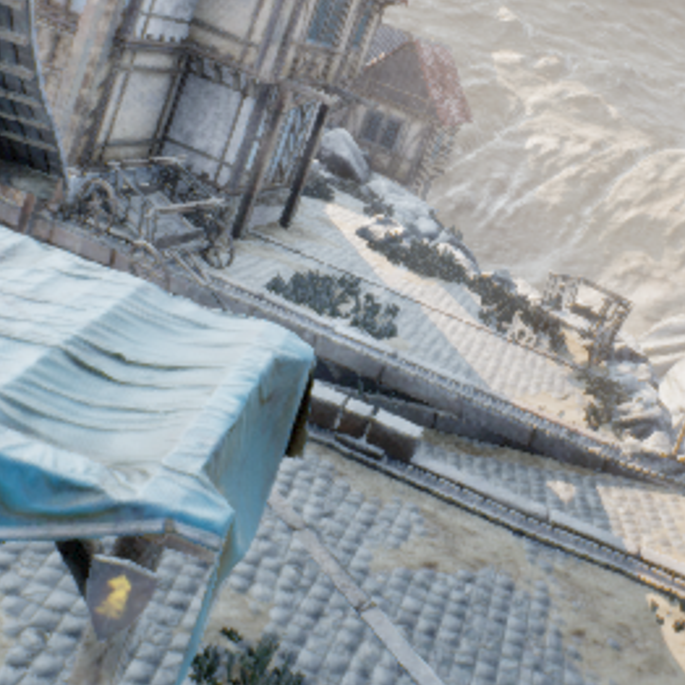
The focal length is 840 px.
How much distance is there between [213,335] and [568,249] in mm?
54353

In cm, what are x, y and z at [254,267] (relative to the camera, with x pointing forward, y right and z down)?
(1961, -190, -182)

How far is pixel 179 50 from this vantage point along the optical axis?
64.0ft

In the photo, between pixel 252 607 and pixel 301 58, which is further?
pixel 301 58

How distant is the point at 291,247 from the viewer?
71.2 feet

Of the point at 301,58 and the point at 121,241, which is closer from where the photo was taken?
the point at 121,241

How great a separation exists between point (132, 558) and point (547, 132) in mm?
70990

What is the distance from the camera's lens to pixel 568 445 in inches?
636

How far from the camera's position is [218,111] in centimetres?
2037

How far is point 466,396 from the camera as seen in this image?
16.5m

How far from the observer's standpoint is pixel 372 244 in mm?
24671

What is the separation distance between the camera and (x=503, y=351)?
19714 mm

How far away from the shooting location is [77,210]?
1836 cm

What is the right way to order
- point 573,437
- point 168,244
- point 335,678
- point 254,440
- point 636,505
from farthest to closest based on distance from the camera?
point 168,244
point 573,437
point 636,505
point 335,678
point 254,440

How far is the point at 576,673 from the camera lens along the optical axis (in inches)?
413

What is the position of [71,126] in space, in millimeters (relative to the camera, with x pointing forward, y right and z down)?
(17934, -5577, -4608)

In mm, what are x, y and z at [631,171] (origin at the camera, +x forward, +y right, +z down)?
(67092, 24476, -14324)

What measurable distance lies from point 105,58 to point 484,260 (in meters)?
42.1

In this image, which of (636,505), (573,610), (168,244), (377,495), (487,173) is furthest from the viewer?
(487,173)

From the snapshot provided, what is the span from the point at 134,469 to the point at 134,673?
3645mm

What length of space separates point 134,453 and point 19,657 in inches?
137

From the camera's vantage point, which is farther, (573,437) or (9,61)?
(573,437)

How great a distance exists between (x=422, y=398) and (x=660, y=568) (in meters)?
5.49
